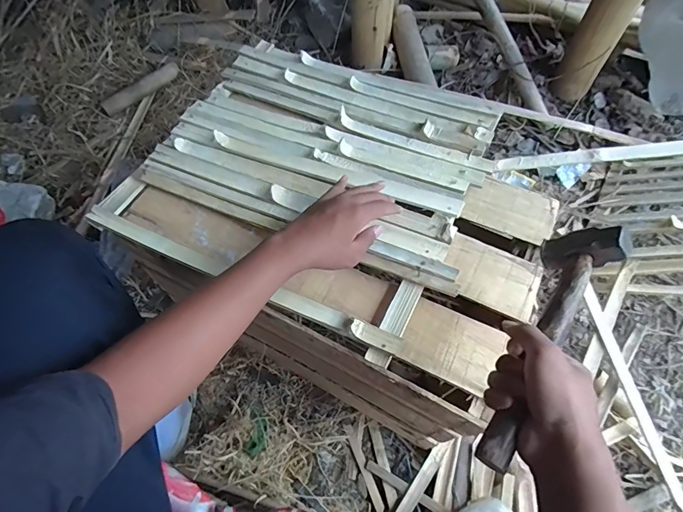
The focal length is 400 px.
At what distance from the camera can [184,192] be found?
24.16 inches

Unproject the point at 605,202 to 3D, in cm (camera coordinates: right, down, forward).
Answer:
(62.2, -12.8, 101.2)

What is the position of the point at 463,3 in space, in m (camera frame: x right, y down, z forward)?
(0.356, -0.746, 1.227)

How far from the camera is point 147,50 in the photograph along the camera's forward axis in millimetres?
1131

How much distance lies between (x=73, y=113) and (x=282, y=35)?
0.65 m

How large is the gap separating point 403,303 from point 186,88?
3.087 feet

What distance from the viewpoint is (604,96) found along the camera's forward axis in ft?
3.75

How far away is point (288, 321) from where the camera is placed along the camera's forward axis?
547mm

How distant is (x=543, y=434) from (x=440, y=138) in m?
0.47

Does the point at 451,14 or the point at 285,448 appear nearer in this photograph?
the point at 285,448

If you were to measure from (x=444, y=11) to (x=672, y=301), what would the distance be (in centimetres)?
98.9

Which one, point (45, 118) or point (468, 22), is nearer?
point (45, 118)

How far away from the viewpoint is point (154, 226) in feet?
1.96

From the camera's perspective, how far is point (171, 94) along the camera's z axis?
1.10 metres

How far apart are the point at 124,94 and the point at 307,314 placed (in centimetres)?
95.1

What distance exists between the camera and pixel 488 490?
72.1 centimetres

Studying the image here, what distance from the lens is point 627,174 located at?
3.426 ft

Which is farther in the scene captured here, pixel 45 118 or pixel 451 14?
pixel 451 14

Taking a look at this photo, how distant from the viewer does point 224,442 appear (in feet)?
2.36

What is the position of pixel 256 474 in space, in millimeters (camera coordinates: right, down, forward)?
(-156, 399, 727)

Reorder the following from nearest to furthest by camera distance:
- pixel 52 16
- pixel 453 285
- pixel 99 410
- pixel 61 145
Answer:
1. pixel 99 410
2. pixel 453 285
3. pixel 61 145
4. pixel 52 16

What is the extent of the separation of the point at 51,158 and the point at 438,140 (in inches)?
37.24

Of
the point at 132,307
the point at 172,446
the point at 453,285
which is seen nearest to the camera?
the point at 132,307
